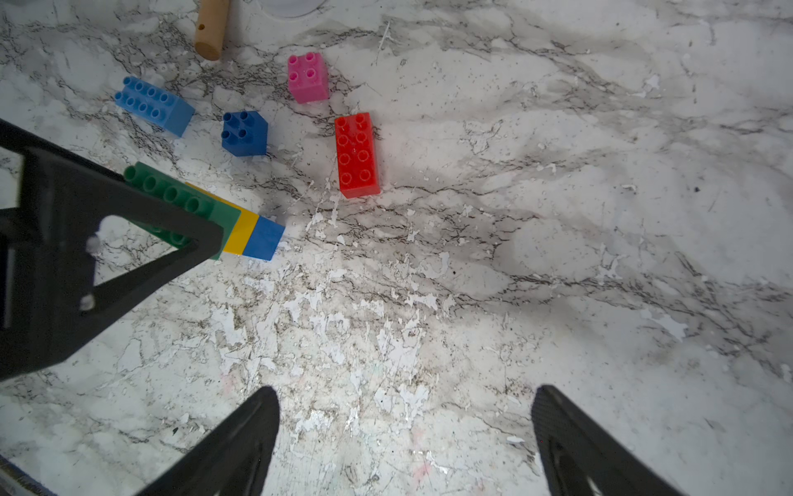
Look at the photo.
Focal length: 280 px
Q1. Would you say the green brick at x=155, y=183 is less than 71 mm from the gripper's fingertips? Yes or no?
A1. No

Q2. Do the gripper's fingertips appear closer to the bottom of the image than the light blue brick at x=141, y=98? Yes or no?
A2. Yes

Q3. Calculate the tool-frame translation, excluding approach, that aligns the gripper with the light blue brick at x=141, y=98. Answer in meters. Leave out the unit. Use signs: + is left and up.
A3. [0.25, 0.09]

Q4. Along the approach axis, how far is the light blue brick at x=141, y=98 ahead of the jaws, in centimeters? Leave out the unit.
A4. 24

